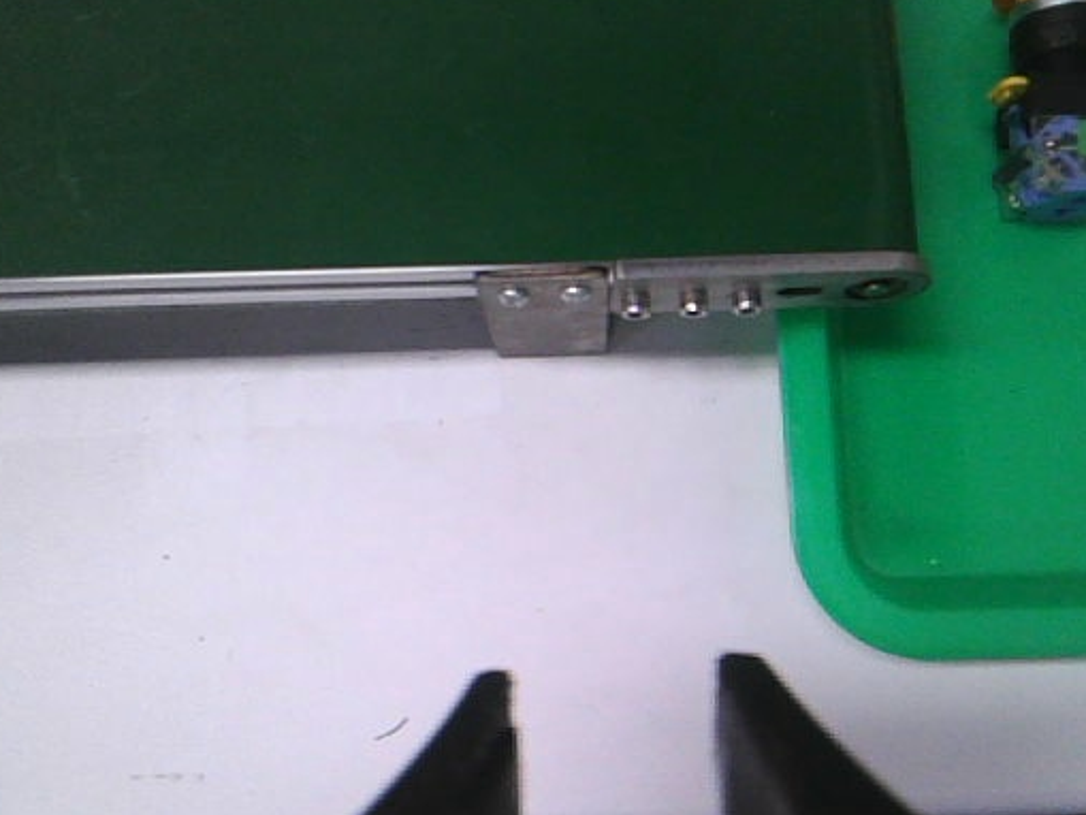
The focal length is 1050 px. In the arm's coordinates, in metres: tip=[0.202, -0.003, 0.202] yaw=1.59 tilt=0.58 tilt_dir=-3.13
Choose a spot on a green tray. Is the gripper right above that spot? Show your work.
Green tray: pixel (1046, 451)
Going straight down, the gripper lands at: (632, 714)
Offset right in the picture ≈ 0.127 m
Offset up in the picture ≈ 0.076 m
Picture right, in the arm's axes = (cos(yaw), sin(yaw)) = (cos(1.59), sin(1.59)) = (-0.019, 1.000)
Picture up, in the arm's axes = (-sin(yaw), cos(yaw)) = (-1.000, -0.019)
Move = offset right · picture right + offset up · picture up = 0.127 · (-0.019, 1.000) + 0.076 · (-1.000, -0.019) = (-0.078, 0.126) m
New position = tip + move = (0.202, -0.003) + (-0.078, 0.126) = (0.124, 0.123) m
Length of the move = √((-0.078)² + 0.126²) = 0.148 m
Lined up (within 0.02 m)? 0.148 ≥ 0.02, so no
